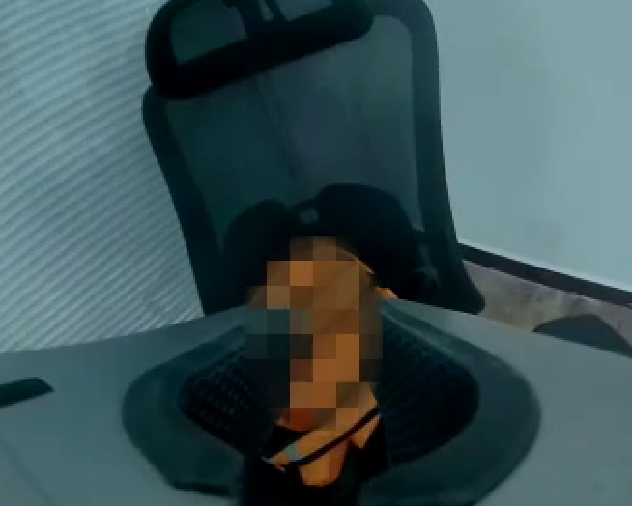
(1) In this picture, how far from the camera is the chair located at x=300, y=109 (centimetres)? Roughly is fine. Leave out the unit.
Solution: 40
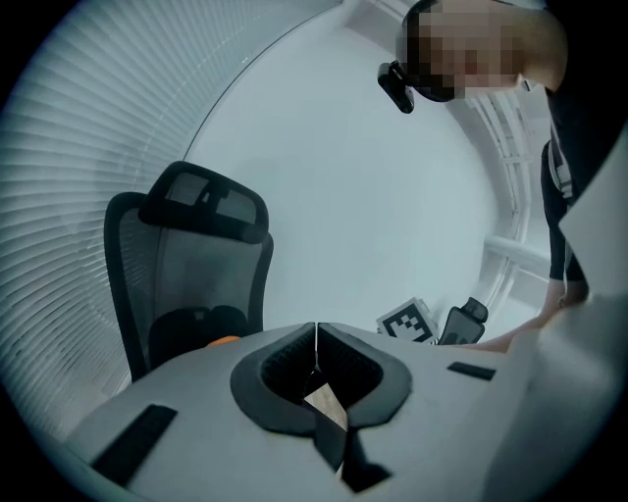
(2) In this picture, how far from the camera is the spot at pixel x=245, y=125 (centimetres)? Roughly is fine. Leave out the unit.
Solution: 47
